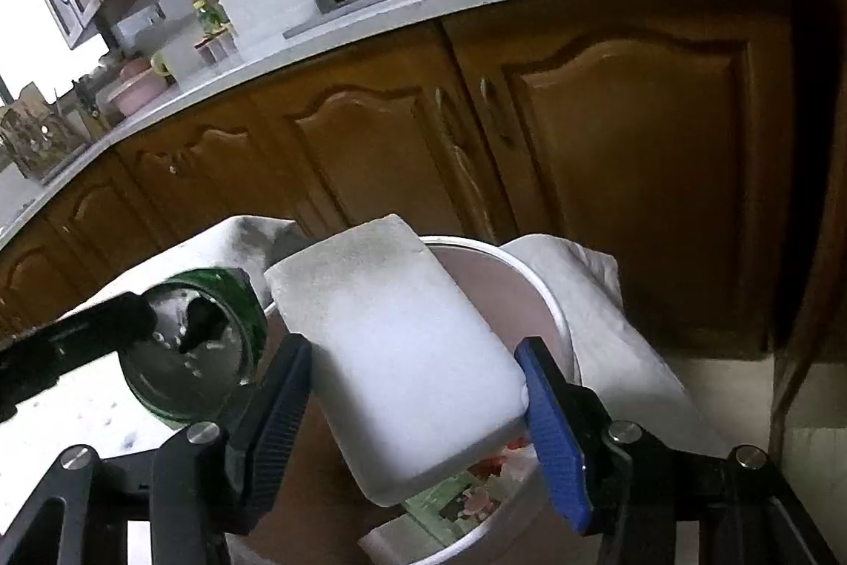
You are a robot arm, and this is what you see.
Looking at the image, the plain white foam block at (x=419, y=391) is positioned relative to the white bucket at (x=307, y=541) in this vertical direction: up.
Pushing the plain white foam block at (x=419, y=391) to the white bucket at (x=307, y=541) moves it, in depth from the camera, farther
